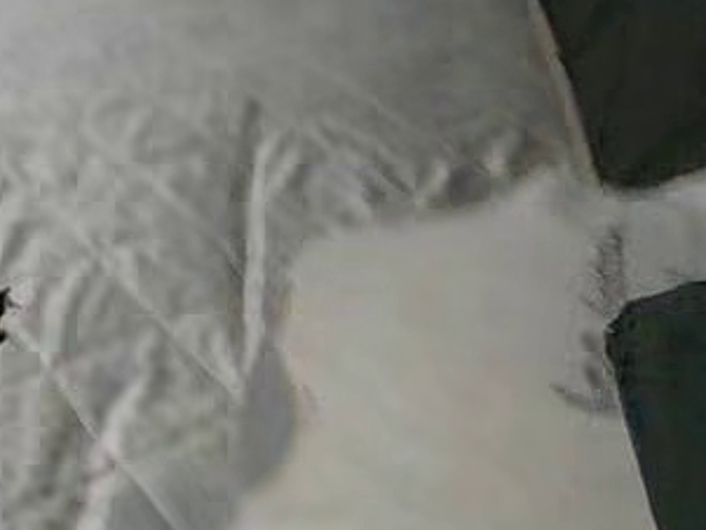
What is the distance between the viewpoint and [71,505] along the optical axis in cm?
55.6

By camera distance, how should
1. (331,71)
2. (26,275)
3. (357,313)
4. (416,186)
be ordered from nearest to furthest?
(357,313)
(26,275)
(416,186)
(331,71)

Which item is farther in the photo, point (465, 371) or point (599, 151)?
point (599, 151)

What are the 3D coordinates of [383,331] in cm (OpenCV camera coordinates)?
(1.5, 3.5, 50.1)

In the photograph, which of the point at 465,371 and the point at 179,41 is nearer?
the point at 465,371

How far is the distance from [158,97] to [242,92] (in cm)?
8.6

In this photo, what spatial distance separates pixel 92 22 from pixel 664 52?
1.972ft

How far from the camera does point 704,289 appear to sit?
4.04 inches

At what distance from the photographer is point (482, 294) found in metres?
0.504

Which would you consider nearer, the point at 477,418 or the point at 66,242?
the point at 477,418

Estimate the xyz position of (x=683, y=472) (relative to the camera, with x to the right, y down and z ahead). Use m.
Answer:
(0.031, 0.020, 0.098)

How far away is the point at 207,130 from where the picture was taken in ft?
2.972

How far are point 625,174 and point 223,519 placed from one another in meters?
0.475

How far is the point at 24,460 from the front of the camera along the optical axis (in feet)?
1.887

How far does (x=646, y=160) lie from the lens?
817mm

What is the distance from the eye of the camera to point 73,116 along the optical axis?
0.893m

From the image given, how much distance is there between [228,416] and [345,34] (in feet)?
1.947

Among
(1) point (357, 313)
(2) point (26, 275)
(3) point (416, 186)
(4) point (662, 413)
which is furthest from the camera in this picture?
(3) point (416, 186)

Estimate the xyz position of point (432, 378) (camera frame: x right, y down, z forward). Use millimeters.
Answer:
(36, 53, 453)

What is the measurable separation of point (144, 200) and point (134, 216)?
2.5 centimetres

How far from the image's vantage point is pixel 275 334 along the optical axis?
559 millimetres

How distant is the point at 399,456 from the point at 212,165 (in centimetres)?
49.4

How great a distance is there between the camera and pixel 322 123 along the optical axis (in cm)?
94.3
